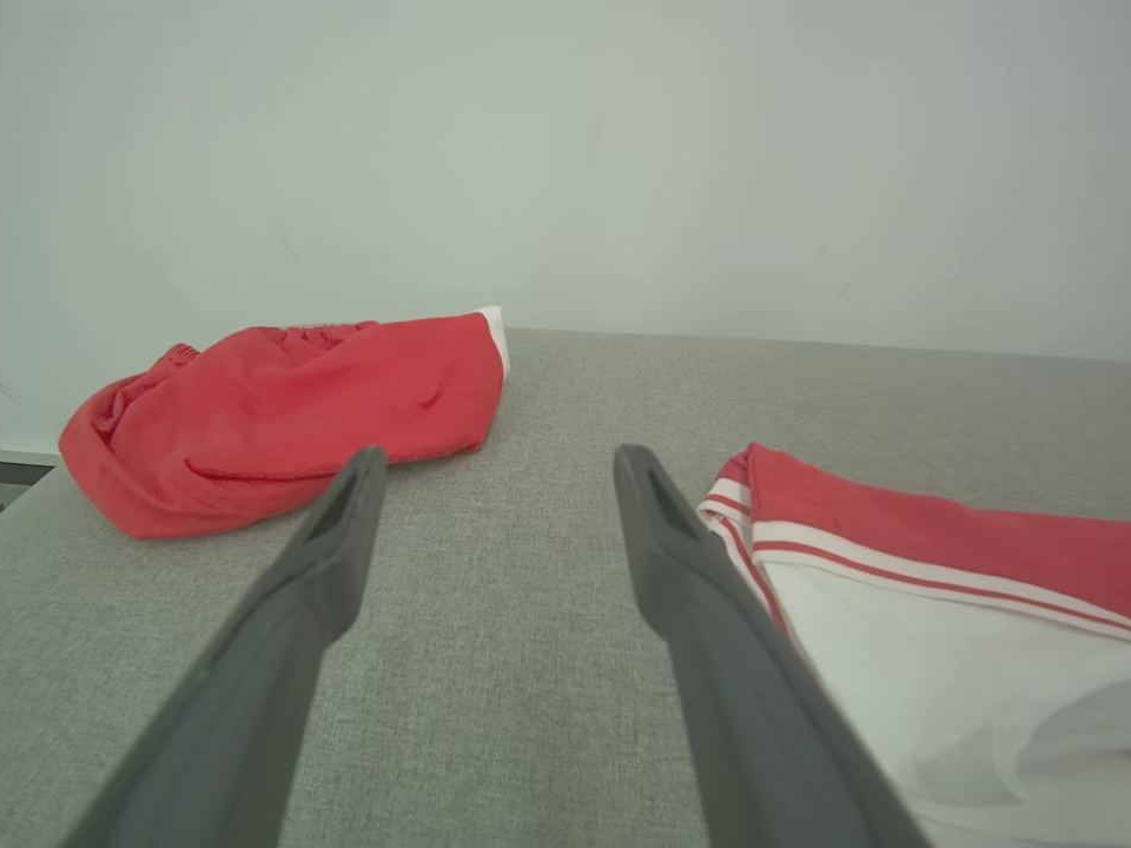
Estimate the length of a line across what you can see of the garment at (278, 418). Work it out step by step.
Real size ≈ 22.3 cm
Endpoints: (68, 468), (506, 366)
Apparent size = √((506 - 68)² + (468 - 366)²) = 450 px
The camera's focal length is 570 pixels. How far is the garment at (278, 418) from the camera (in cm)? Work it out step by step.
Distance from the camera = focal length · real size / apparent size = 570 · 22.3 / 450 = 28.2 cm
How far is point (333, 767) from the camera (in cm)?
17.9
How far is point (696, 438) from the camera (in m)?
0.30
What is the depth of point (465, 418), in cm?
29.1
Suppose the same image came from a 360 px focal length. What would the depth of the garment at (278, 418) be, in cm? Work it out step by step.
Distance from the camera = focal length · real size / apparent size = 360 · 22.3 / 450 = 17.8 cm
